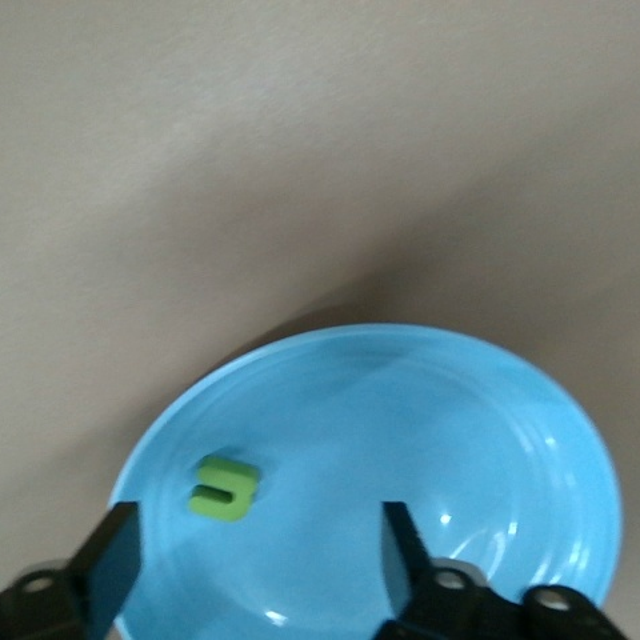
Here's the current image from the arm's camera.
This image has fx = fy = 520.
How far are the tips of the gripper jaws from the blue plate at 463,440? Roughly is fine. roughly 3in
